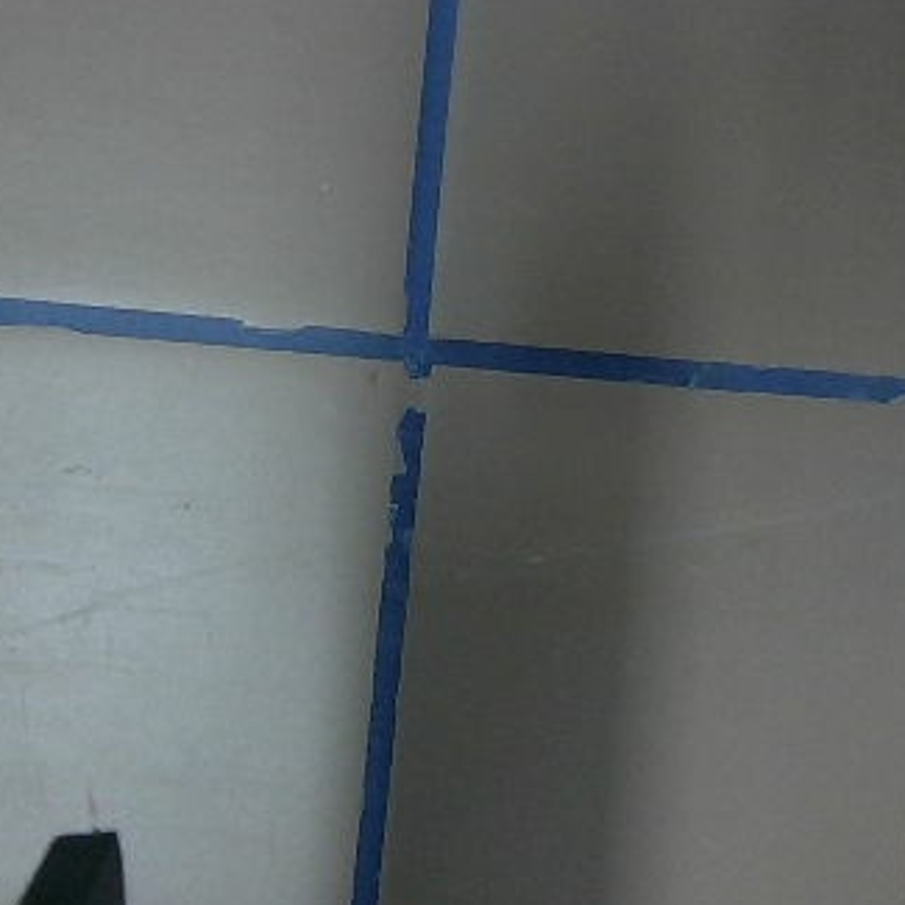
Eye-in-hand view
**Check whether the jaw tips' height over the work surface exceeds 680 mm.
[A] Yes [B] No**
B

